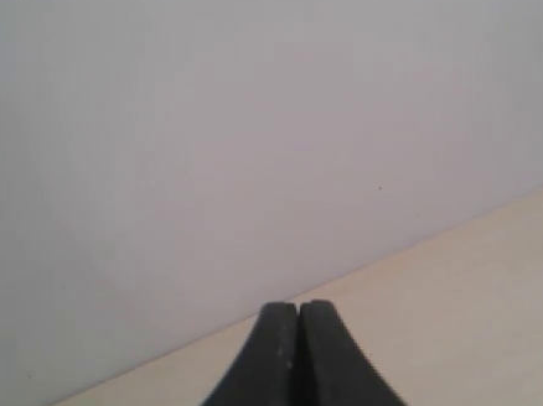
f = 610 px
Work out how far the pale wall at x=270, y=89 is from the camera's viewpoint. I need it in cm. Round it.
59 centimetres from the camera.
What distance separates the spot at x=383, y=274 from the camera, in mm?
Its depth is about 661 millimetres.
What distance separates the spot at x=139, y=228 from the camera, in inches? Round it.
Estimated at 25 inches.
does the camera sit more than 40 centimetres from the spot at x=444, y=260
yes
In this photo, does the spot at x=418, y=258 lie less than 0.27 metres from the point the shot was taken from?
no
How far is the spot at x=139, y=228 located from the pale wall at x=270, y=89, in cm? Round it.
approx 20 centimetres
